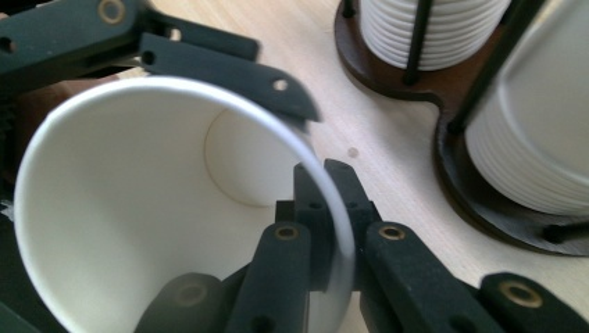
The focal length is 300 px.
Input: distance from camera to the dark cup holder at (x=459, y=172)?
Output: Close to 6.1 inches.
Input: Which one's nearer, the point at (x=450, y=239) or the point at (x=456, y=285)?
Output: The point at (x=456, y=285) is nearer the lens.
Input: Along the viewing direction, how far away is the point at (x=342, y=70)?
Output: 7.8 inches from the camera.
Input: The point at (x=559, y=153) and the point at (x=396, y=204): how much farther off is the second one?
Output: Looks like 2.5 inches.
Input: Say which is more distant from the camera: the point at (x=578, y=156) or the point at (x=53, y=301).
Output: The point at (x=578, y=156) lies farther out.
